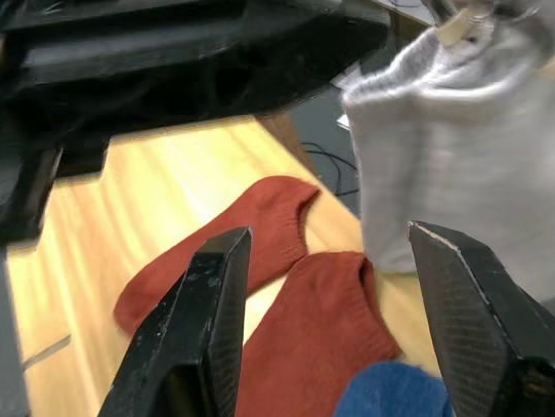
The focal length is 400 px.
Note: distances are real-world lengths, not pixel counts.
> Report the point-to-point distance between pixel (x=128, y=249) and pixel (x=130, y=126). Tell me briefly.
Best guess: 12.8 in.
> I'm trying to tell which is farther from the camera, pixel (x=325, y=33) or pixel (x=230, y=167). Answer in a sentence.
Pixel (x=230, y=167) is the more distant one.
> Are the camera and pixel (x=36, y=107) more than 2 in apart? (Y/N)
Y
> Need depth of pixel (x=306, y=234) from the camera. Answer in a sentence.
The depth is 12.9 in.
